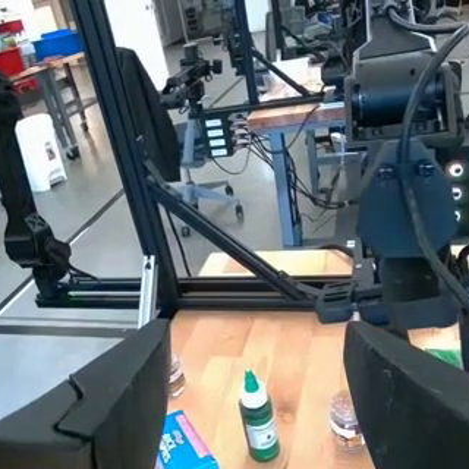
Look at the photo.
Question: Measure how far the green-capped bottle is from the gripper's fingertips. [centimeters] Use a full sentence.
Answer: The green-capped bottle sits 40.3 centimetres from the gripper's fingertips.

